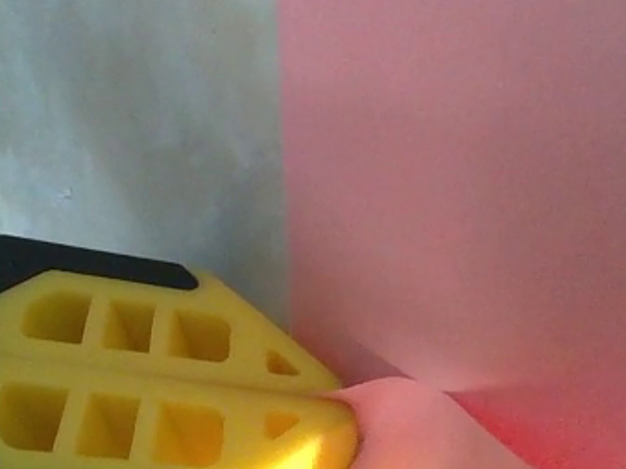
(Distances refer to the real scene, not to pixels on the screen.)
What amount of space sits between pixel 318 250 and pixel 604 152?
0.057m

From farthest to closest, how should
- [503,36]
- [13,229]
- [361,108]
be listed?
1. [13,229]
2. [361,108]
3. [503,36]

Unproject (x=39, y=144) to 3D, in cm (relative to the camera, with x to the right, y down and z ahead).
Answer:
(-8.2, -2.7, 21.9)

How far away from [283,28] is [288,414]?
66 millimetres

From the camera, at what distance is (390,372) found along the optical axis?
0.123 m

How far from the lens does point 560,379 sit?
3.87 inches

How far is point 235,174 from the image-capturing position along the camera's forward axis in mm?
146

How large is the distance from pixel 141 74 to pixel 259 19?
0.046 m

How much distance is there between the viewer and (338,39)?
0.385 feet

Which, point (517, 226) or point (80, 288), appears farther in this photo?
point (80, 288)

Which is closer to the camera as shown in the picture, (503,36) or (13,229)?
(503,36)

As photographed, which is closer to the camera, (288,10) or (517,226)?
(517,226)

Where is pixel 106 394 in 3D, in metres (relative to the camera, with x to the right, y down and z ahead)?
(-0.032, 0.024, 0.111)

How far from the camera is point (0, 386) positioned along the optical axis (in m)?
0.108

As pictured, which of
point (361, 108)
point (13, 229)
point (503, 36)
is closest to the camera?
point (503, 36)

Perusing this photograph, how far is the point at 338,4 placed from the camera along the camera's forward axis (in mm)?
116

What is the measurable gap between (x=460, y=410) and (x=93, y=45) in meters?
0.128

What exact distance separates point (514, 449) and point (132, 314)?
0.217 feet

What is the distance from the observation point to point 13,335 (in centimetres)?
11.5

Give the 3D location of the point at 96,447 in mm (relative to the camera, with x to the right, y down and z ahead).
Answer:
(-32, 32, 109)

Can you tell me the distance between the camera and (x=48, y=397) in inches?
4.36

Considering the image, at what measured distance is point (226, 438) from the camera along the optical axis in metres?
0.110
